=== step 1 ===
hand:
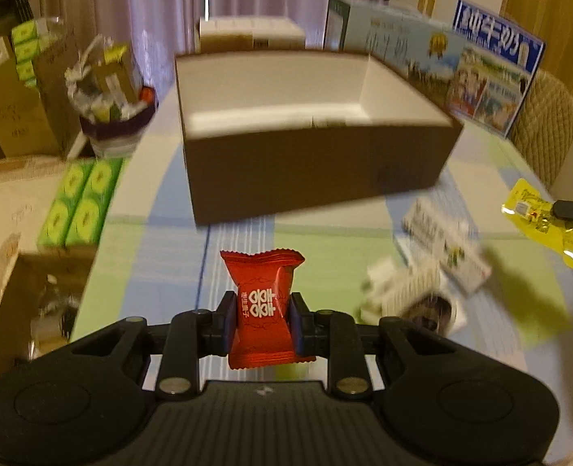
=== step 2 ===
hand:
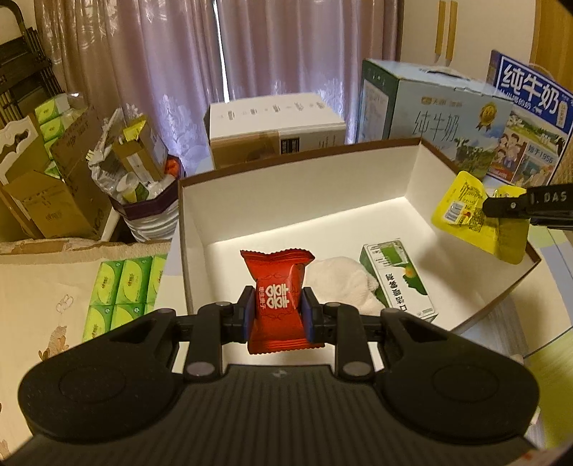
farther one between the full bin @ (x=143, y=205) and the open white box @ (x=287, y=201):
The full bin
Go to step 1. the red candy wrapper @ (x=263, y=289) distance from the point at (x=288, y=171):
18.3 centimetres
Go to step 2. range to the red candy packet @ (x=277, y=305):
13.0 centimetres
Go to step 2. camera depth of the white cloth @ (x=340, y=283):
26.6 centimetres
